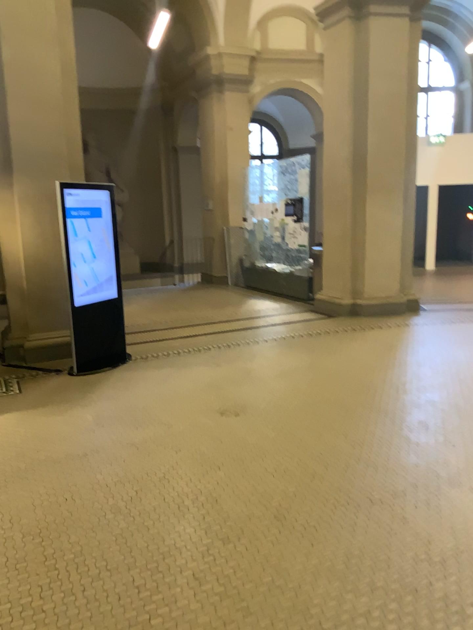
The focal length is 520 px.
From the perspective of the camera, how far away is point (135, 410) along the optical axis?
4039 mm

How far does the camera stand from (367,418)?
3.77 meters

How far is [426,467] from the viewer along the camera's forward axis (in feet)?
10.00

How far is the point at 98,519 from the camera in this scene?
2.60 metres

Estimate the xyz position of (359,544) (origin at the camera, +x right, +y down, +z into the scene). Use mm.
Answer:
(562, 1068, 2357)

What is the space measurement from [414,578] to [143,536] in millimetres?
1212

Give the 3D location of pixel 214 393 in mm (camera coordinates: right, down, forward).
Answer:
(-178, 720, 4371)

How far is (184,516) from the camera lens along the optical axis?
103 inches

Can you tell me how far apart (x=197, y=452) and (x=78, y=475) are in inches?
28.4

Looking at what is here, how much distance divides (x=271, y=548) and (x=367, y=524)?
1.65 feet

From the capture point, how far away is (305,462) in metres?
3.12

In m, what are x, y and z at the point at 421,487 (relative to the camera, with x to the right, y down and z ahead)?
(1.01, 0.97, 2.83)

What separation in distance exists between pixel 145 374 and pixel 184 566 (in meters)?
2.83

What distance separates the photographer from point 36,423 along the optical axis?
3.84m

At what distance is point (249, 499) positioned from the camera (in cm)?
274

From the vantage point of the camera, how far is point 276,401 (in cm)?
416
